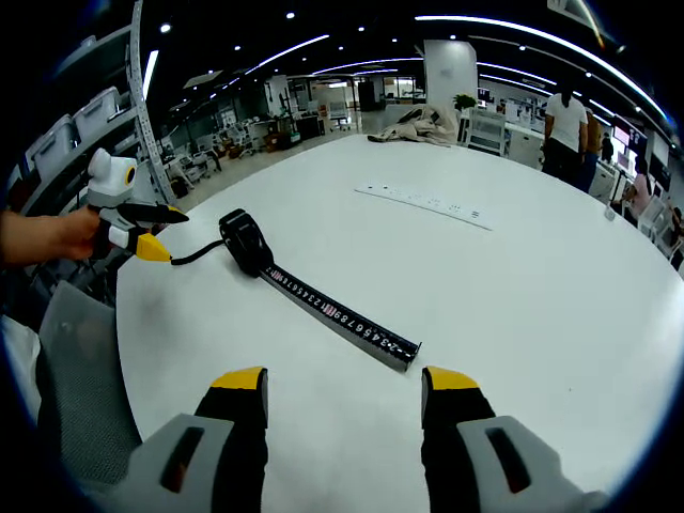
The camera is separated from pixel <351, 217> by 40cm.
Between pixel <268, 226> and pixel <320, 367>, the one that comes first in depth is pixel <320, 367>.
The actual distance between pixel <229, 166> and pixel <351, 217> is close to 480cm.
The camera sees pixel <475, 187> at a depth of 46cm.
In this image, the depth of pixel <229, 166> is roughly 400cm.
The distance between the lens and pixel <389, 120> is 107cm.
